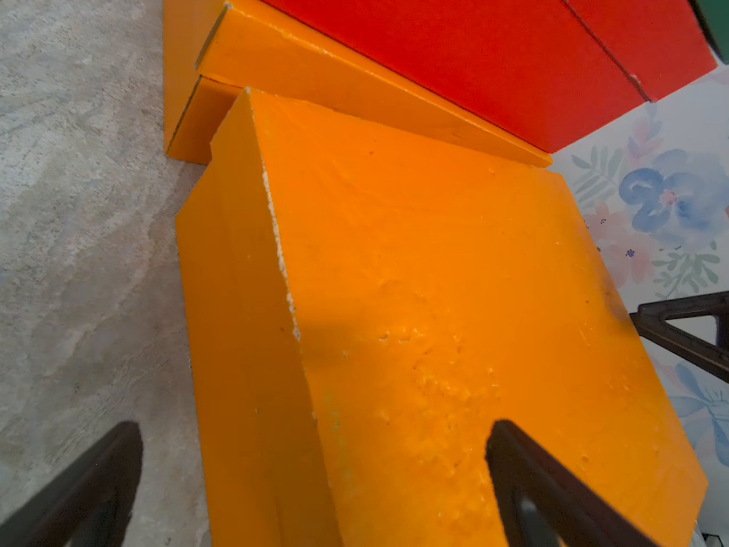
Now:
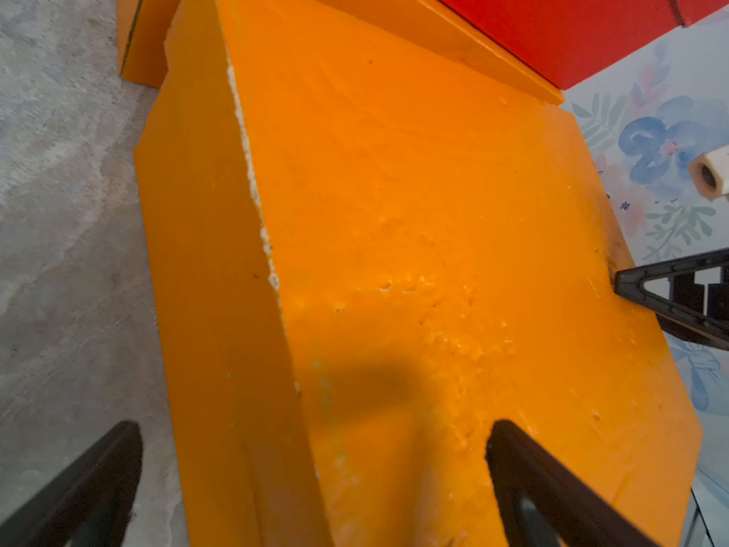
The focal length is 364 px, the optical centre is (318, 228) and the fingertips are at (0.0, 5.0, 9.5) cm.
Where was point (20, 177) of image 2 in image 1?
[86, 242]
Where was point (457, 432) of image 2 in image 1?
[446, 462]
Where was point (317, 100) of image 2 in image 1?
[330, 188]
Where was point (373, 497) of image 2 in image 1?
[375, 509]
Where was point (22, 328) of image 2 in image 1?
[84, 369]
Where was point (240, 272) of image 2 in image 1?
[269, 325]
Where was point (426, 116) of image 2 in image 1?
[421, 191]
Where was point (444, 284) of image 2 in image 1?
[434, 335]
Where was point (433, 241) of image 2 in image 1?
[425, 298]
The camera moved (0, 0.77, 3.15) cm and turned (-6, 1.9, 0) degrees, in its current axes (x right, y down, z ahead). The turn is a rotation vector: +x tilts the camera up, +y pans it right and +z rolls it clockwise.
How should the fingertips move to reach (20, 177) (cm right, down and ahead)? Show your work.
Match in image 1: (86, 242)
Lens distortion: small
Corrected for the turn = (86, 242) rotated by (6, -1.9, 0) degrees = (68, 204)
Shift in x = 68 − 20 = 48 px
Pixels from centre = 68 − 318 = -250 px
Depth = (focal length × move right − pixels from centre × move ahead) / shift = (364 × 0 − (-250) × 3.15) / 48 = (0 − (-787.5)) / 48 = 787.5 / 48 = 16.4 cm
Right of the camera = (x − centre x) × depth / focal length = (20 − 318) × 16.4 / 364 = -13.4 cm
Down from the camera = (y − centre y) × depth / focal length = (177 − 228) × 16.4 / 364 = -2.3 cm
Offset = (right, down, depth) − fingertips = (-13.4, -2.3, 16.4) − (0.0, 5.0, 9.5) = (-13.4, -7.3, 6.9) cm
Would closing now pinch that exact spot? no
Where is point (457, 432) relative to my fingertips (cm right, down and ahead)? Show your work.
Match in image 1: (446, 462)
Lens distortion: small
Corrected for the turn = (446, 462) rotated by (6, -1.9, 0) degrees = (426, 409)
Shift in x = 426 − 457 = -31 px
Pixels from centre = 426 − 318 = 108 px
Depth = (focal length × move right − pixels from centre × move ahead) / shift = (364 × 0 − 108 × 3.15) / (-31) = (0 − 340.2) / (-31) = -340.2 / (-31) = 11.0 cm
Right of the camera ≈ 4.2 cm
Down from the camera ≈ 5.8 cm
Offset = (right, down, depth) − fingertips = (4.2, 5.8, 11.0) − (0.0, 5.0, 9.5) = (4.2, 0.8, 1.5) cm
Would closing now pinch that exact spot? maybe
